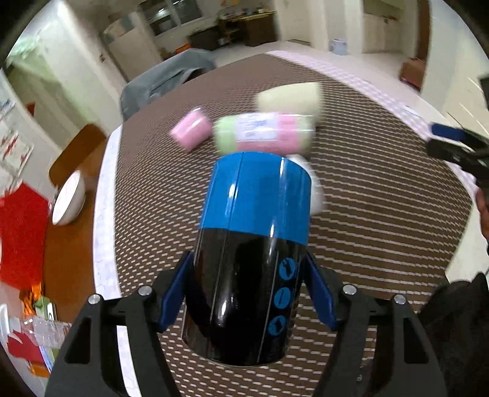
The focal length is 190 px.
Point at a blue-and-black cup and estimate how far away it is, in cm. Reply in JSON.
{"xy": [251, 244], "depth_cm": 8.2}
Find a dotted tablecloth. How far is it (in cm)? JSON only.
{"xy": [382, 214], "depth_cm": 19.4}
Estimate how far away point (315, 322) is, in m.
0.158
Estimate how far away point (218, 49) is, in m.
3.044
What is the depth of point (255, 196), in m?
0.089
